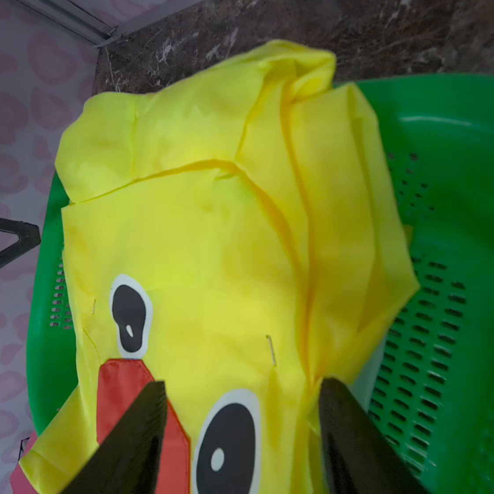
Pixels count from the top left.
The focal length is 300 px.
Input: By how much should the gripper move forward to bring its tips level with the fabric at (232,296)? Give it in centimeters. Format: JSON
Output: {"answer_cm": 4.0}
